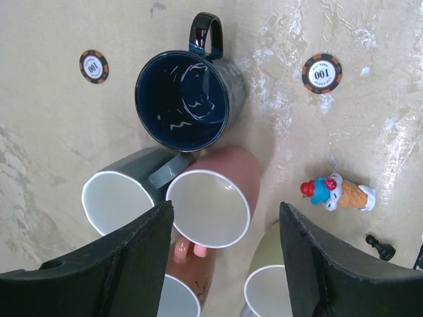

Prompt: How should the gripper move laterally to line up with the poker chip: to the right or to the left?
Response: Right

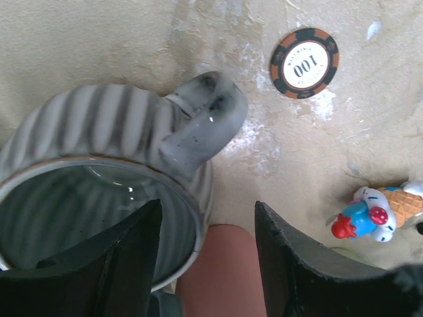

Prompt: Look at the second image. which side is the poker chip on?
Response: Right

